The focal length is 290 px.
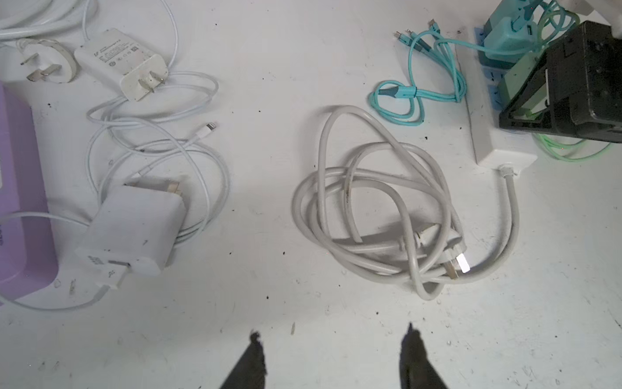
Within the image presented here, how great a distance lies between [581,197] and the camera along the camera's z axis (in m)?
0.305

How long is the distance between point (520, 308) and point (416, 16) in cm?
35.4

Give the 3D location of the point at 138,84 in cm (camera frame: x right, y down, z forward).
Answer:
(-15.3, -9.2, 27.3)

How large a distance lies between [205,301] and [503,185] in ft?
0.991

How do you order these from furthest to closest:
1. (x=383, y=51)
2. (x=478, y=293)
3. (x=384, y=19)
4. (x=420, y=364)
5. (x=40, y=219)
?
1. (x=384, y=19)
2. (x=383, y=51)
3. (x=478, y=293)
4. (x=40, y=219)
5. (x=420, y=364)

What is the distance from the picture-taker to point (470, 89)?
33.4 cm

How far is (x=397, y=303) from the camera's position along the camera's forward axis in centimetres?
24.1

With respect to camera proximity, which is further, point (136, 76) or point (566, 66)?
point (136, 76)

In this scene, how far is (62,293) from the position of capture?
0.726 feet

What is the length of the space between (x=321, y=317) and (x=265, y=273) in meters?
0.055

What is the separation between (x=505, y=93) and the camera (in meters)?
0.298

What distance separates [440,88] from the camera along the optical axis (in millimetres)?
343

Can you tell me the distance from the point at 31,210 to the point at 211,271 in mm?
128

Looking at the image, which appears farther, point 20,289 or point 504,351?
point 504,351

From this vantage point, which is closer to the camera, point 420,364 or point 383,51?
point 420,364

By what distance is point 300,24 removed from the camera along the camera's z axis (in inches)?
14.00

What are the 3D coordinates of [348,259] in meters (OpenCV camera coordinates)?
(0.031, 0.049, 0.240)

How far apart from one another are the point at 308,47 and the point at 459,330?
0.311 metres

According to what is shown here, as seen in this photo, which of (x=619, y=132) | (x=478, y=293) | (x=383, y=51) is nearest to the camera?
(x=619, y=132)

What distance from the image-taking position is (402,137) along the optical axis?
1.012ft

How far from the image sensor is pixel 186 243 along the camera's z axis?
0.239 m

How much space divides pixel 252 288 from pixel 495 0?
52.3 cm

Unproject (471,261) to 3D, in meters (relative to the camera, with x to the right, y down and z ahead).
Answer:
(0.147, 0.056, 0.263)
